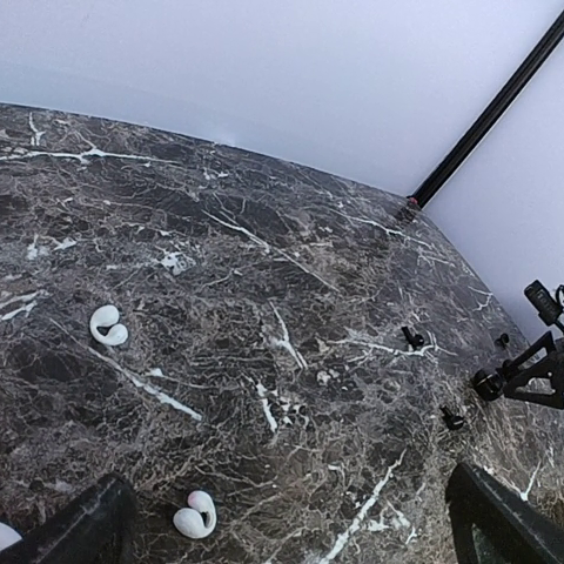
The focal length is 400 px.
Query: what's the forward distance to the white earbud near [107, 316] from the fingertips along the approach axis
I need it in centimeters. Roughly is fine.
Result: 15 cm
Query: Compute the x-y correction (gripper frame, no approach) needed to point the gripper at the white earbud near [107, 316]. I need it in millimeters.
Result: 117 mm left; 31 mm down
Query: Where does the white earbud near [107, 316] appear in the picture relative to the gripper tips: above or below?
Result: above
